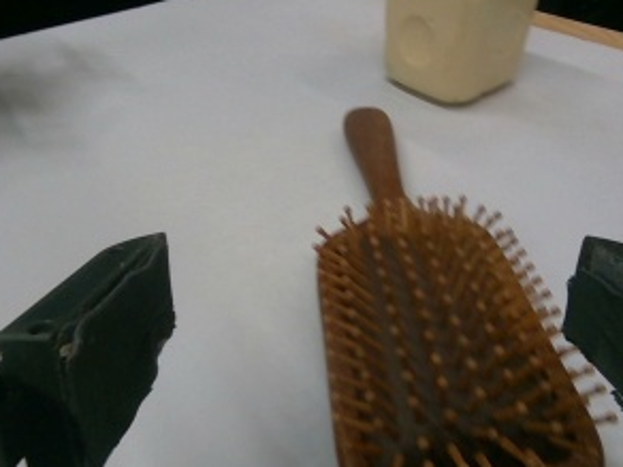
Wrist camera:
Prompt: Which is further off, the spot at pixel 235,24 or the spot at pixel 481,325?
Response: spot at pixel 235,24

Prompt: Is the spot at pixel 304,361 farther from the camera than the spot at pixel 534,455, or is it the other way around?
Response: spot at pixel 304,361

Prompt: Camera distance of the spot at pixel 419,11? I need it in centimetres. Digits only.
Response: 29.9

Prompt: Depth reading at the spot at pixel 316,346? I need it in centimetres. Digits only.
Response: 19.0

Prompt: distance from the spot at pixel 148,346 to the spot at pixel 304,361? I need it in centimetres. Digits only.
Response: 11.2

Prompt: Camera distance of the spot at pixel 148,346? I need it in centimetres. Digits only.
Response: 8.2

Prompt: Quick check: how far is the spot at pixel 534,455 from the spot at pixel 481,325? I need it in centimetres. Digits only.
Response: 4.3

